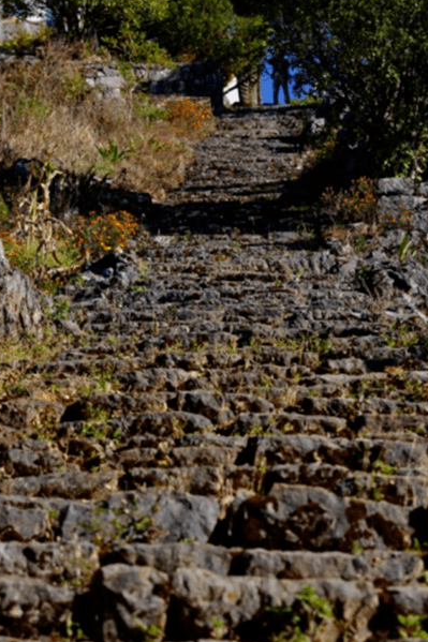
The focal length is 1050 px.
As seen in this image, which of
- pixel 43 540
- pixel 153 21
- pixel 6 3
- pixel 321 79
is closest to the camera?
pixel 43 540

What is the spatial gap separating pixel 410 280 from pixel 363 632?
25.0 feet

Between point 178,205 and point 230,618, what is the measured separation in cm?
1298

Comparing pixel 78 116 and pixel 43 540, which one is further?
pixel 78 116

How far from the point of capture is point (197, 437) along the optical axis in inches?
281

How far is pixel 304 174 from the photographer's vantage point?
65.1 feet

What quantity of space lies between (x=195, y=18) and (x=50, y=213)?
59.6ft

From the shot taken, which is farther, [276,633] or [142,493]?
[142,493]

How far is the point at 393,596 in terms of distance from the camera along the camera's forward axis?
200 inches

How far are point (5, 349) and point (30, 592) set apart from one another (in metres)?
4.60

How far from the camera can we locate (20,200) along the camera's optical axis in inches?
569

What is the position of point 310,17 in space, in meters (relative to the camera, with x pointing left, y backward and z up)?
(-1.51, -16.04, 4.73)

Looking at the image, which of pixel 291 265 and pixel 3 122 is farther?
pixel 3 122

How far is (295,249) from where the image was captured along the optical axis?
557 inches

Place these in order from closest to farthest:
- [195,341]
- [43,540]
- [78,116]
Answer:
[43,540], [195,341], [78,116]

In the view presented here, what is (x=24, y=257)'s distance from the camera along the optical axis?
12988 mm

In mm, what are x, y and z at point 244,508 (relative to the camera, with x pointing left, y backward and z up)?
(-168, -5993, -1049)

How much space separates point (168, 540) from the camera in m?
5.82

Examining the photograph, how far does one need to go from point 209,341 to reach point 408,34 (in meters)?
7.85

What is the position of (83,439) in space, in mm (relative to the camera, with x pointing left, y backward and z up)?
(897, -7261, -812)

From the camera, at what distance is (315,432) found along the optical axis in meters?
7.30

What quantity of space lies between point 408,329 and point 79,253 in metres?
5.53

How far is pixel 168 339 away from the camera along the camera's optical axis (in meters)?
9.88
